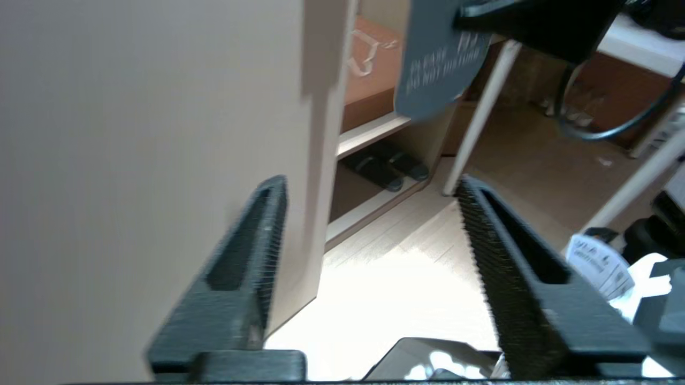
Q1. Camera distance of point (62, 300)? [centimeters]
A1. roughly 40.3 centimeters

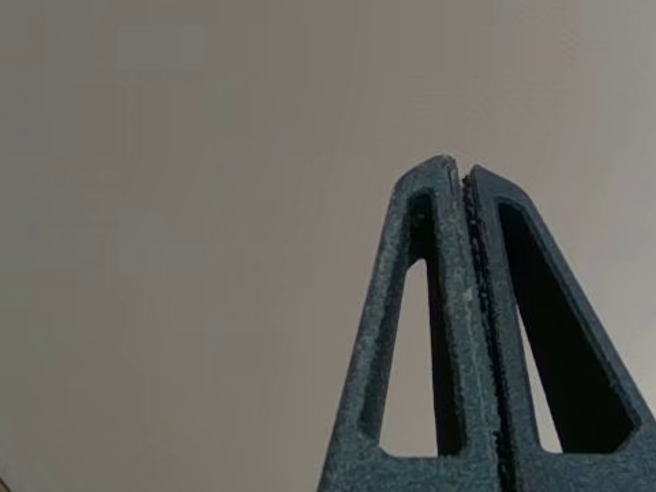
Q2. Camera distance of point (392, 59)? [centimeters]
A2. roughly 53.0 centimeters

